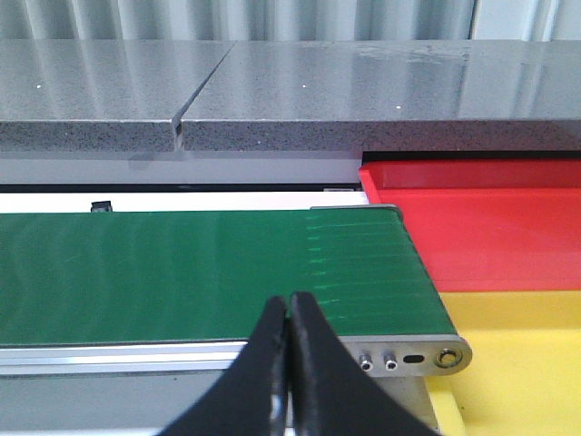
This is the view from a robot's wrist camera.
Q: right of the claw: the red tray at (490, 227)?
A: Yes
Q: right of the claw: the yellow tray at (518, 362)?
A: Yes
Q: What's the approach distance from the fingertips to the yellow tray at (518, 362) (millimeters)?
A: It's 166 mm.
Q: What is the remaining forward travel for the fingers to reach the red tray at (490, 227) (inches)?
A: 14 in from the fingertips.
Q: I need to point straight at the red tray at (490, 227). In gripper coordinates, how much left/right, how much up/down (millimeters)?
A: You'd move 212 mm to the right and 119 mm down.
